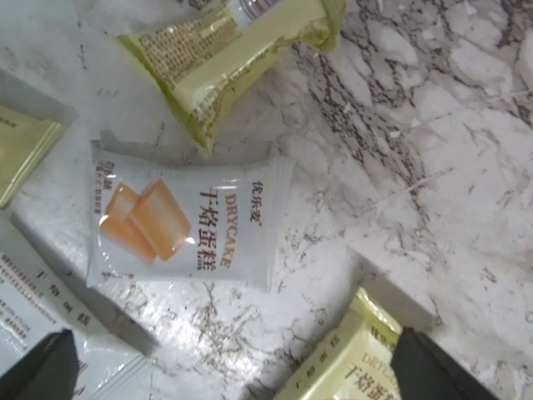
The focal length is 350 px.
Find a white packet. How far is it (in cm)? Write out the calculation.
Position in the image: (193, 222)
Edges: (92, 215), (280, 226)
Apparent size = sqrt((280 - 92)^2 + (226 - 215)^2) = 188 px
Physical size: about 7.3 cm
Distance from the camera = focal length * physical size / apparent size = 350 * 7.3 / 188 = 13.6 cm
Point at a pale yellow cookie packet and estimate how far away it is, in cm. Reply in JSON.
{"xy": [206, 57], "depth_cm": 12.1}
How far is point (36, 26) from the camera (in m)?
0.14
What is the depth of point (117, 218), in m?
0.13
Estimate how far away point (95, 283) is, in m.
0.14
